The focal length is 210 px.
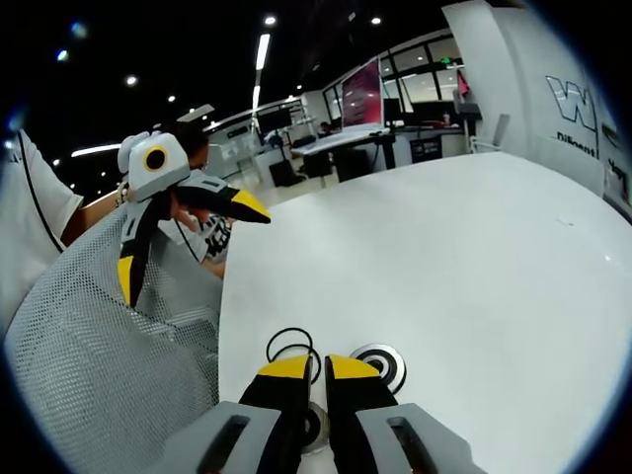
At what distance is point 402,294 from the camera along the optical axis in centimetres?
18.7

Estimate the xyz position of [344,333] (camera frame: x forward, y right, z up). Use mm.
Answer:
(170, 22, -73)

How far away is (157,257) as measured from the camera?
208 millimetres

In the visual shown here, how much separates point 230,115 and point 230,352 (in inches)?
193.61

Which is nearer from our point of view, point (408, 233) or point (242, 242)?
point (408, 233)

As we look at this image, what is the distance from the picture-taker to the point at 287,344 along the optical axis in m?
0.17

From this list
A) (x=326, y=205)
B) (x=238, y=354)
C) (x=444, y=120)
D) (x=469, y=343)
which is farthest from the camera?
(x=444, y=120)

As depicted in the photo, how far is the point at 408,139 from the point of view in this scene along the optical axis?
139.1 cm

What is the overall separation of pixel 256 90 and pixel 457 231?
4360mm

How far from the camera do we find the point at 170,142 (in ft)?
0.54

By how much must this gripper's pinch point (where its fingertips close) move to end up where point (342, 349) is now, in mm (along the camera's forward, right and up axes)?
(33, 15, -21)

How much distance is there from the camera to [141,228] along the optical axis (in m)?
0.16

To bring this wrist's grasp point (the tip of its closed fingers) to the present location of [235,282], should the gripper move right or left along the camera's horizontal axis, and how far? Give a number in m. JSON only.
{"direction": "left", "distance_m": 0.120}

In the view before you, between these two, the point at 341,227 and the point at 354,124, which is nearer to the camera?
the point at 341,227

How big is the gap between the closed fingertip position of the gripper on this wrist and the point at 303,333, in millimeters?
60

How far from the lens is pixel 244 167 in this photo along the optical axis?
380.3 centimetres

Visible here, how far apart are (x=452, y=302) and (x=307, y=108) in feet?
15.77

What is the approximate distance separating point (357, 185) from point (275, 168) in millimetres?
2717

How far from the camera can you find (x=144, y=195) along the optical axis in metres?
0.17

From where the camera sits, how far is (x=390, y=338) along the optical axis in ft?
0.50

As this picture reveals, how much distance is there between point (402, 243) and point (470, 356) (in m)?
0.16

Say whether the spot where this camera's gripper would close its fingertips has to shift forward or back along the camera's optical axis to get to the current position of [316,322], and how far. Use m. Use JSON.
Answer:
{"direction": "forward", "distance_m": 0.062}

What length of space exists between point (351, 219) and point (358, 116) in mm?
457

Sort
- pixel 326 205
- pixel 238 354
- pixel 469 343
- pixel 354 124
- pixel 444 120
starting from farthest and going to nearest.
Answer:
pixel 444 120 > pixel 354 124 > pixel 326 205 > pixel 238 354 > pixel 469 343

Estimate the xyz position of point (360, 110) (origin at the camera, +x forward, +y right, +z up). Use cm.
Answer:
(54.6, 13.3, 44.0)

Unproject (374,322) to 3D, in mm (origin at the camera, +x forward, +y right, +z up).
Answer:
(171, 49, -65)

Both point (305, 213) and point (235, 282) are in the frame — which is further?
point (305, 213)
